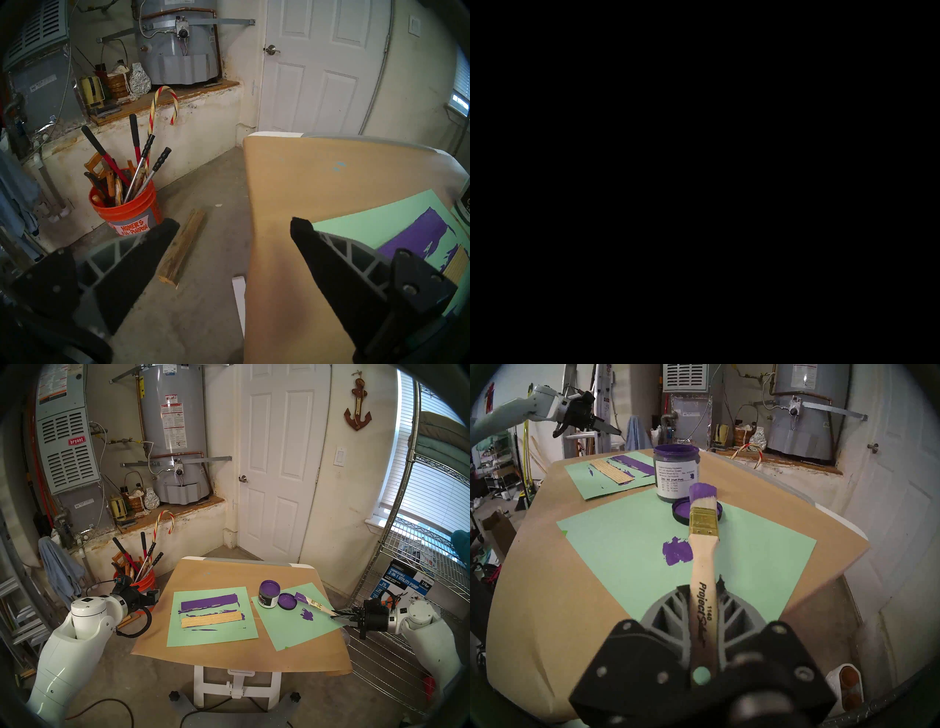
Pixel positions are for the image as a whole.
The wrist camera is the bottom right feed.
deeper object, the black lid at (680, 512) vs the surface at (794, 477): The surface at (794, 477).
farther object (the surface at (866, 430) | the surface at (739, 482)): The surface at (866, 430).
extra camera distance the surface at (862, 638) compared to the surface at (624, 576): 613 mm.
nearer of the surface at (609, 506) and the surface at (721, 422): The surface at (609, 506).
